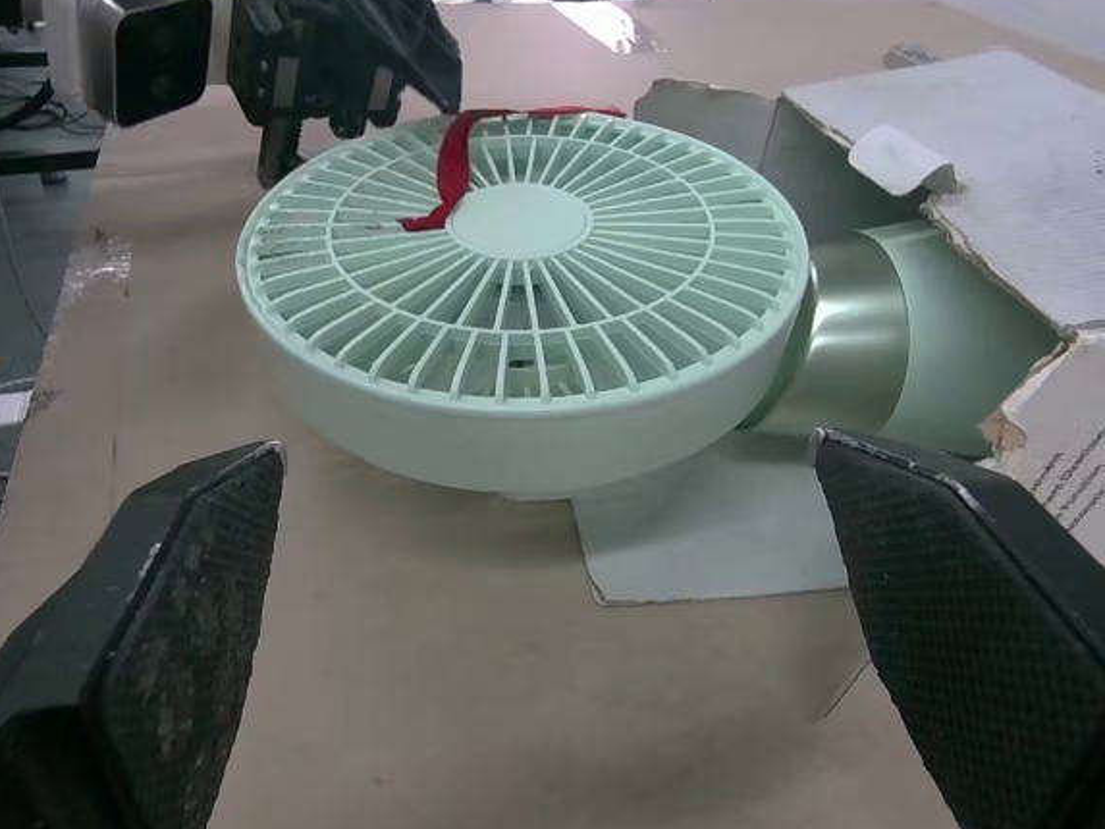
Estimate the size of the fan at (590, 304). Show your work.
Actual size ≈ 12.1 cm
Edges: (247, 304), (799, 304)
Size in the image = 799 − 247 = 552 px
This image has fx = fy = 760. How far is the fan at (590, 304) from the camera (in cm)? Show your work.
Depth = focal length × actual size / size in the image = 760 × 12.1 / 552 = 16.7 cm
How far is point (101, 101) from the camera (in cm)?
25.3
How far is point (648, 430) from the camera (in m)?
0.15
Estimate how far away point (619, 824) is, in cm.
15.3
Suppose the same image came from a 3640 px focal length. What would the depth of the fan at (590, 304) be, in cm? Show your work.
Depth = focal length × actual size / size in the image = 3640 × 12.1 / 552 = 79.8 cm
